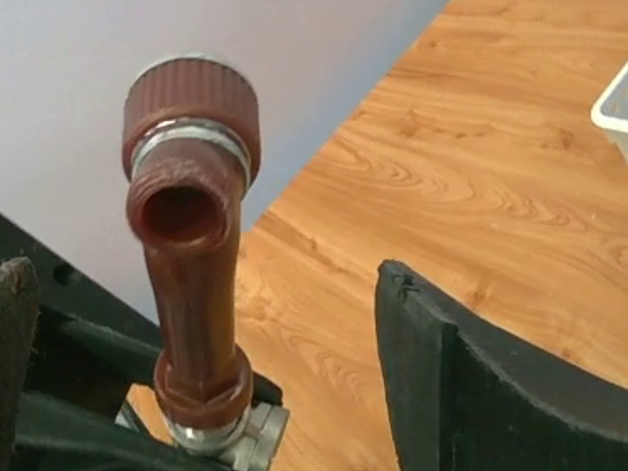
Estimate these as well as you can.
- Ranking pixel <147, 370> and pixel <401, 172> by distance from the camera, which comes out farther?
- pixel <401, 172>
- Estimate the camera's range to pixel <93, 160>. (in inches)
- 30.2 inches
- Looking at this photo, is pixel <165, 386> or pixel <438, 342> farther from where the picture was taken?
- pixel <165, 386>
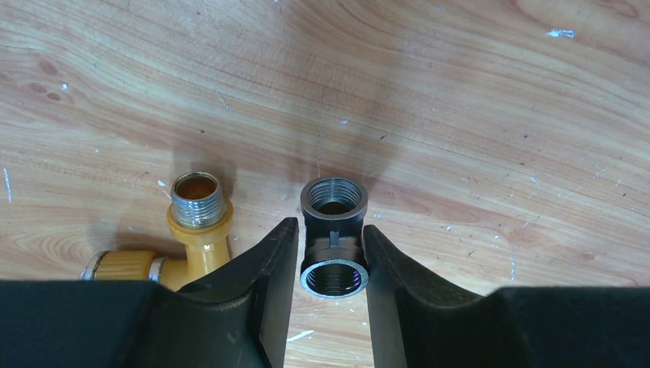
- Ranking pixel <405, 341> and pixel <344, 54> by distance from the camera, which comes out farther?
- pixel <344, 54>
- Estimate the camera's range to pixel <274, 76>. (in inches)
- 4.7 inches
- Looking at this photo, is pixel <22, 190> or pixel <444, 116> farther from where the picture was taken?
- pixel <22, 190>
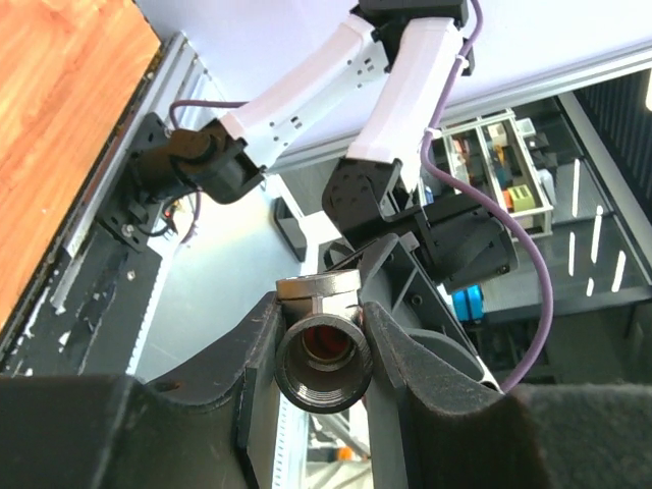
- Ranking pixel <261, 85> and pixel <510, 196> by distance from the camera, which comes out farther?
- pixel <510, 196>
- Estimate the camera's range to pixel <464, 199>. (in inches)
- 13.8 inches
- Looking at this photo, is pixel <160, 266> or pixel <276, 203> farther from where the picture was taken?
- pixel <276, 203>
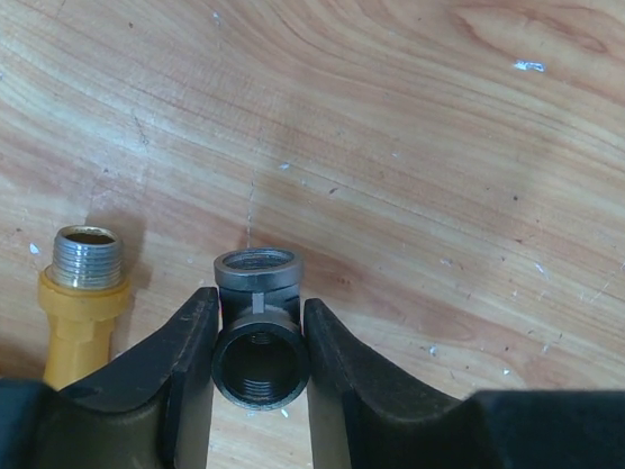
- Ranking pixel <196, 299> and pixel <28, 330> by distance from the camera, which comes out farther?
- pixel <28, 330>
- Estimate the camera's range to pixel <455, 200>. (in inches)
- 6.5 inches
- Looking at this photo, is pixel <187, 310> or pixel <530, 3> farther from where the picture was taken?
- pixel <530, 3>
